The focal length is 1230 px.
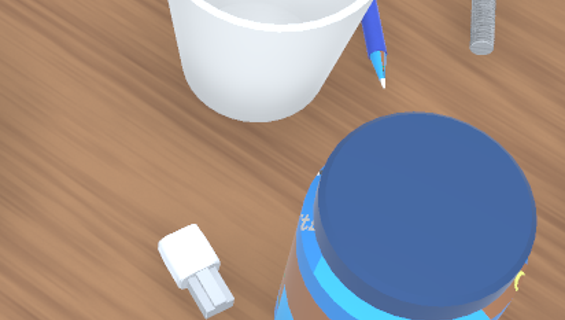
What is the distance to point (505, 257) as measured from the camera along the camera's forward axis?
35.9cm

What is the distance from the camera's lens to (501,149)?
37.7 cm

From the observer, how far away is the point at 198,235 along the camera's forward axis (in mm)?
453

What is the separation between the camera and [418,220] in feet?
1.19

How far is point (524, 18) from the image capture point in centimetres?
53.5

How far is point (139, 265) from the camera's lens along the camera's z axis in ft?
1.50

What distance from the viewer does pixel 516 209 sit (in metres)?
0.37

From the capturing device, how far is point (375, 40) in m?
0.51

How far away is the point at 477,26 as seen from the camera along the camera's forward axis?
1.693 ft
